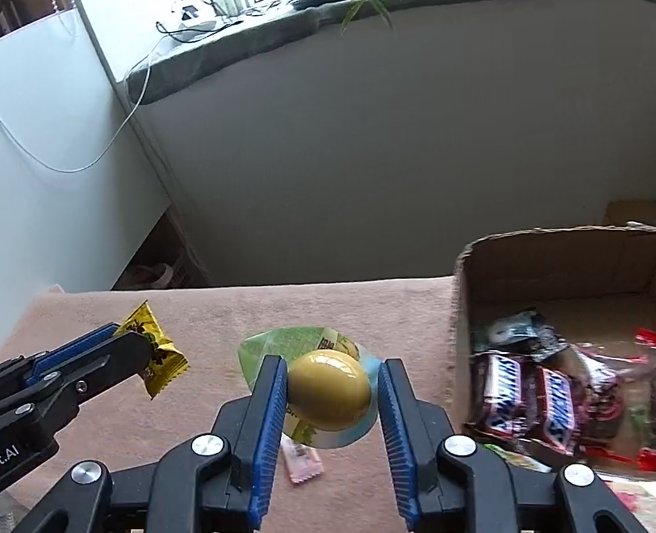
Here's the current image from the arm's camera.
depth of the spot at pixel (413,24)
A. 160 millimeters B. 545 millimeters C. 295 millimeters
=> B
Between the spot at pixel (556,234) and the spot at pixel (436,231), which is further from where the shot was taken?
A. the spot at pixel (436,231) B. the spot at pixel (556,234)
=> A
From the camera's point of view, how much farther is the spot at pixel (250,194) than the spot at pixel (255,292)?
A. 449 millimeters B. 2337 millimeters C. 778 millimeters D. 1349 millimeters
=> A
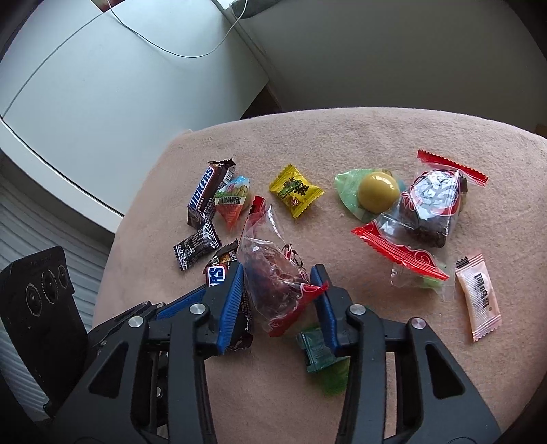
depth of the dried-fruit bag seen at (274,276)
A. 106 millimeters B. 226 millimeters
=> A
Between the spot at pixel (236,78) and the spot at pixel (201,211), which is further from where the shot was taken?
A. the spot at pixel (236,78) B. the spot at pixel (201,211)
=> A
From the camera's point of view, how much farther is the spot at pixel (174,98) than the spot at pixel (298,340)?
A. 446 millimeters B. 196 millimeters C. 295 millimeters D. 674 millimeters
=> C
